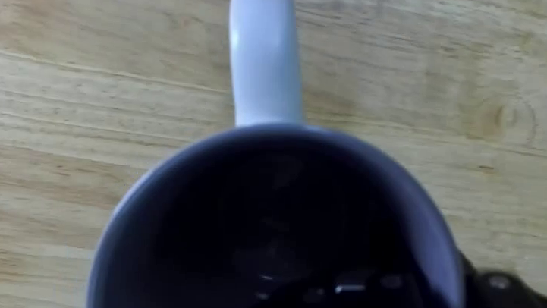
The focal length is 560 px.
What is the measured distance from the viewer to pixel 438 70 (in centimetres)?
30.9

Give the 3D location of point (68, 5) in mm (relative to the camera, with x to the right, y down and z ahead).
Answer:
(-107, -77, 306)

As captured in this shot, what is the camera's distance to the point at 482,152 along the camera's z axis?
1.031 ft

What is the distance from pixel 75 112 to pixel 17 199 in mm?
60

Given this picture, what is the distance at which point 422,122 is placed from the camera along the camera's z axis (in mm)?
312

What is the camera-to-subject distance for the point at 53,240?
0.322 m

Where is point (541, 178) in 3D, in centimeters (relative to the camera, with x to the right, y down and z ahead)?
(15.7, 1.4, 31.6)

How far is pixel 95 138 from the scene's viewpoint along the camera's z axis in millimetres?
315

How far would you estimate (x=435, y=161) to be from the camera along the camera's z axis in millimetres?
315

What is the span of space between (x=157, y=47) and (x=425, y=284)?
21.5 cm

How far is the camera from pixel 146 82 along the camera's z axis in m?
0.311

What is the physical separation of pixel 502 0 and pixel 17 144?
0.276 metres

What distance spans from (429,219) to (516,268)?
0.230 metres

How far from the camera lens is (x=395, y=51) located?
1.009 ft

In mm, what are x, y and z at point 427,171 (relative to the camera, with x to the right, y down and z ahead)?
(89, 10, 316)

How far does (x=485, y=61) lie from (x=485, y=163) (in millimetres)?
58

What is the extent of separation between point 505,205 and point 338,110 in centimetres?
11.4

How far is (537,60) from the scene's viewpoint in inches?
12.11
